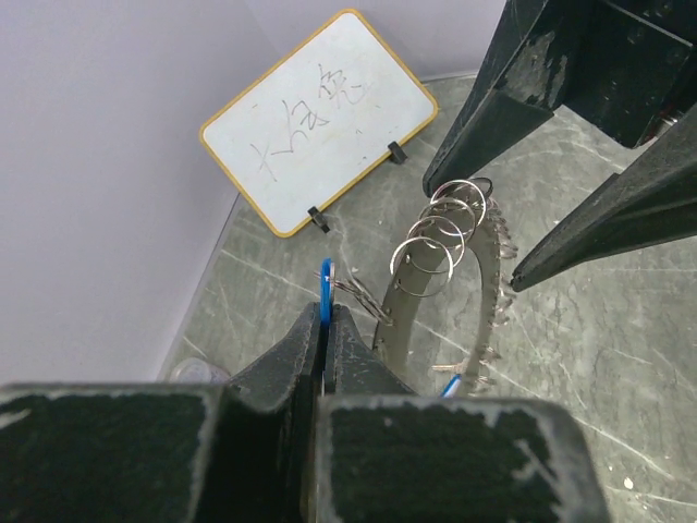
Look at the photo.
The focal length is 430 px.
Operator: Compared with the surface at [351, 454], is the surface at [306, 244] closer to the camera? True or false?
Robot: False
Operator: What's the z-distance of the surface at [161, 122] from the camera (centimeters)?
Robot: 61.7
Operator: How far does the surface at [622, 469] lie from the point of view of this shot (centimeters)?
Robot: 35.9
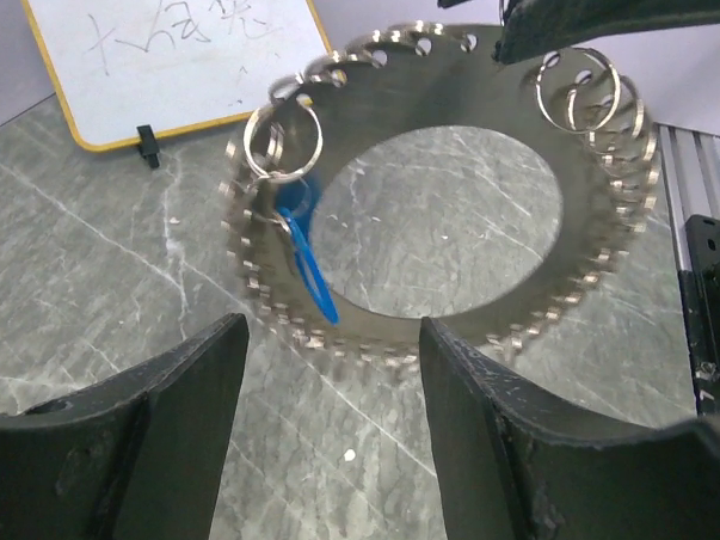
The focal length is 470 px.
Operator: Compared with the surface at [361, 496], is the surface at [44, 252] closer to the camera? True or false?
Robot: False
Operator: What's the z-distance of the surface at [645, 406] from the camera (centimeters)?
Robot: 33.6
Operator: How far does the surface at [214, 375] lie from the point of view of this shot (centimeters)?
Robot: 13.1
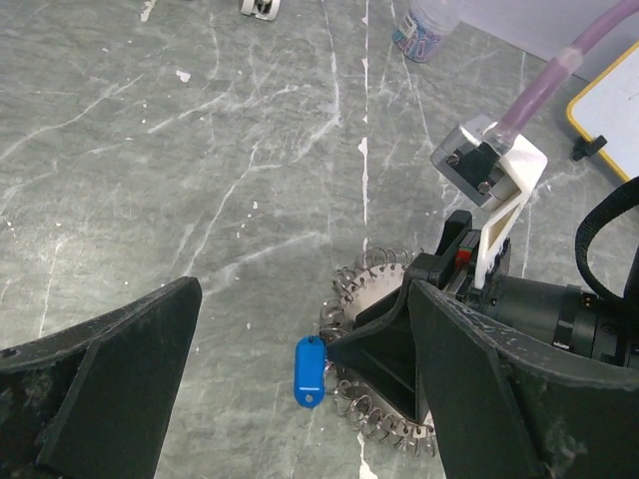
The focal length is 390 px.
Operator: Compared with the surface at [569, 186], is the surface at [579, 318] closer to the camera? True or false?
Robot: True
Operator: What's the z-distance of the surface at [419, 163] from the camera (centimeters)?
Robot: 41.3
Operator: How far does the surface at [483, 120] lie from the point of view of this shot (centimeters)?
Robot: 17.8
